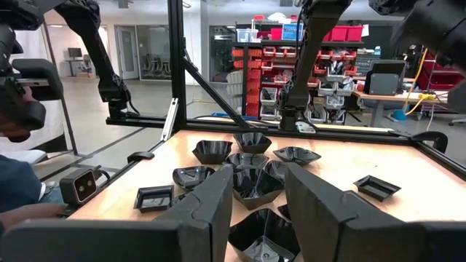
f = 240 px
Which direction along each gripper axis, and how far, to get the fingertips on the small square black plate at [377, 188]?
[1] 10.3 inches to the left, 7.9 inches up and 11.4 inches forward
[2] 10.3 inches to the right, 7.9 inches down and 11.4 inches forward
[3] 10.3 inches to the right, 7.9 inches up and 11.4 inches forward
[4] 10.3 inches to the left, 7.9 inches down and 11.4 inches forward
[2] 10.3 inches to the right, 7.9 inches down and 11.4 inches forward
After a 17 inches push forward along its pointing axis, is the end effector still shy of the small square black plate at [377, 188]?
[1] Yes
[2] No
[2] No
